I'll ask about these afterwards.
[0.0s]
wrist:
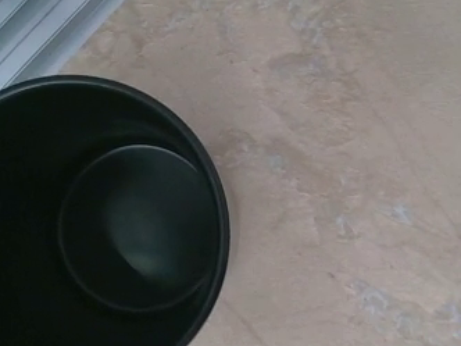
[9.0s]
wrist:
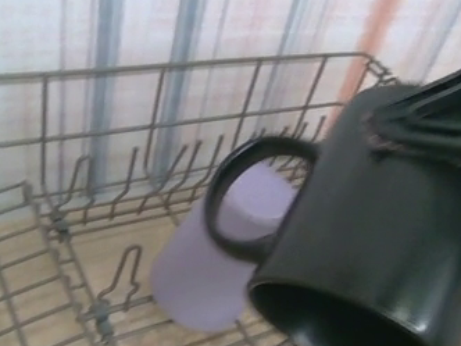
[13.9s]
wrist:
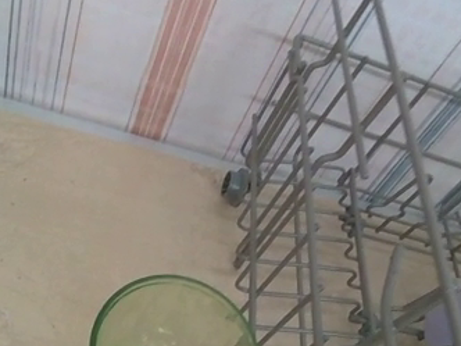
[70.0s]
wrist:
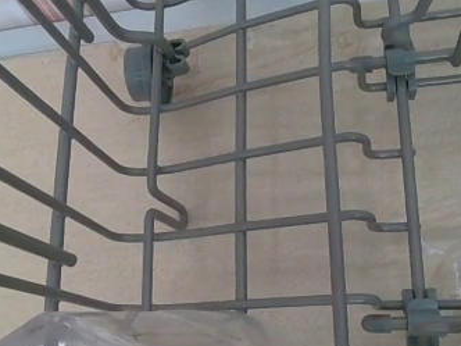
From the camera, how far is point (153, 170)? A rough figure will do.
9in
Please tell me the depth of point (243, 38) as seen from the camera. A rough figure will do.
9in
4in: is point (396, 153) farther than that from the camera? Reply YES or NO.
YES
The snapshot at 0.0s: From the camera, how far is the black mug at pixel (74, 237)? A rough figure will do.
9in
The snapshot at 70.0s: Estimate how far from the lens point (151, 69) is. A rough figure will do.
10in
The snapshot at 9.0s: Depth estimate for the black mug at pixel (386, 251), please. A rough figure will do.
7in
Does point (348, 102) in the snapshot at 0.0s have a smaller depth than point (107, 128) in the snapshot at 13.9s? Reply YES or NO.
YES
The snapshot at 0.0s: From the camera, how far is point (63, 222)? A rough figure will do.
9in
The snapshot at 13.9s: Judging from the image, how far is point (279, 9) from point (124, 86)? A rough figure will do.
6in
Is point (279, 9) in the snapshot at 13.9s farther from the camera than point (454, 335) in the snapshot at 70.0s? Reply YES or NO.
YES
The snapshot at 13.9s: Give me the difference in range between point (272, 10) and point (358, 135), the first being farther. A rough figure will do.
6in
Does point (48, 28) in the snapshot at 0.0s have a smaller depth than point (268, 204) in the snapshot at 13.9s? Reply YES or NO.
YES
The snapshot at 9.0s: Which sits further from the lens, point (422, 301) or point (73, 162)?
point (73, 162)
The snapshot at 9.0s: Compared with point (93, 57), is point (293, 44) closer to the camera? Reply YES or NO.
NO
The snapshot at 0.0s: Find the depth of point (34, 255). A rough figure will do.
8in
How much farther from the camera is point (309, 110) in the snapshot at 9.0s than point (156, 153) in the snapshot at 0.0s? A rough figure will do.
19in
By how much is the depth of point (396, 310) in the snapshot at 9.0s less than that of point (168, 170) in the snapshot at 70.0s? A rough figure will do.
2in
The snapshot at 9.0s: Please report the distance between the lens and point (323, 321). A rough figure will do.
9in
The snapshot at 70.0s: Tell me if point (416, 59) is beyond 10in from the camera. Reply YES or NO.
NO
